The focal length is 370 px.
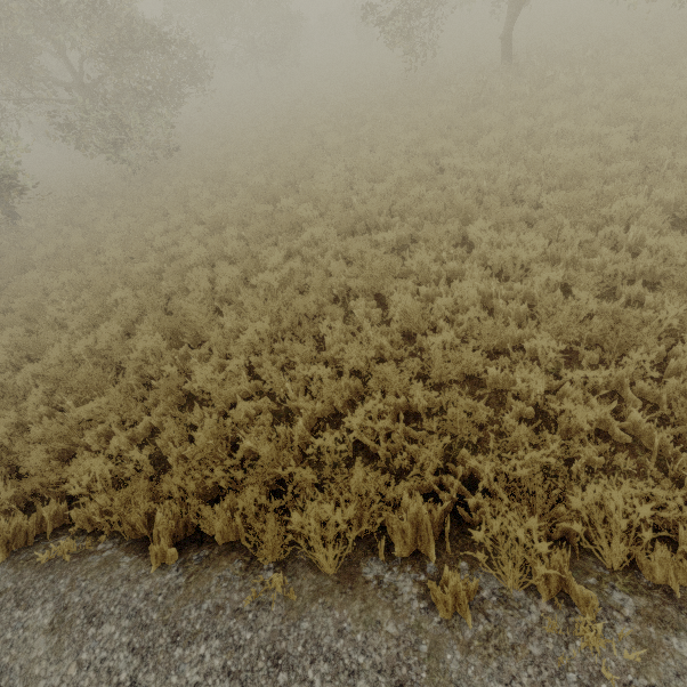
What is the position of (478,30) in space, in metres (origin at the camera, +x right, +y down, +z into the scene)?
(8.13, -18.81, 21.30)

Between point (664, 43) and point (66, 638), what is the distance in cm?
1928

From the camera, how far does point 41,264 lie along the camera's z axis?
39.0 ft

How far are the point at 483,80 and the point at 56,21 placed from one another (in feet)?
51.5

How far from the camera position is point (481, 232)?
22.3 feet

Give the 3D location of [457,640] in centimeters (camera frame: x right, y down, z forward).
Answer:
(87, 226, 282)

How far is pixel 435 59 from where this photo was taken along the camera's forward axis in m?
18.1

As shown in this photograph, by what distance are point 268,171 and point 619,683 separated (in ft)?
43.7

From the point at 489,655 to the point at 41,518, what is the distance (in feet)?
18.1

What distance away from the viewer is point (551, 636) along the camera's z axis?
2707 millimetres

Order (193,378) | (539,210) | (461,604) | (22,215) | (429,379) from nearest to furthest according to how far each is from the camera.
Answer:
(461,604)
(429,379)
(193,378)
(539,210)
(22,215)

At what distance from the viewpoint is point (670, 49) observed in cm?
1092

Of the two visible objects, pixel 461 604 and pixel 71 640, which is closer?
pixel 461 604

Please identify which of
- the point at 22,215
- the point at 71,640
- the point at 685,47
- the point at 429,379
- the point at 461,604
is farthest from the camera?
the point at 22,215

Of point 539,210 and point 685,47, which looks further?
point 685,47

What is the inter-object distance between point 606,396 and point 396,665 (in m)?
3.64

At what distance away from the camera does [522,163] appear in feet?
27.8

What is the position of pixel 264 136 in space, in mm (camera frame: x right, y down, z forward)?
(-3233, -8496, 14840)

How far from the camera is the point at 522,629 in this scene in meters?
2.78

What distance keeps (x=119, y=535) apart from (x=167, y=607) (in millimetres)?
1539

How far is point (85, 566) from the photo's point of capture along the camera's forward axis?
413cm

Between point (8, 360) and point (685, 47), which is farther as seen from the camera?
point (685, 47)

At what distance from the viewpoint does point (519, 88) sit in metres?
11.3
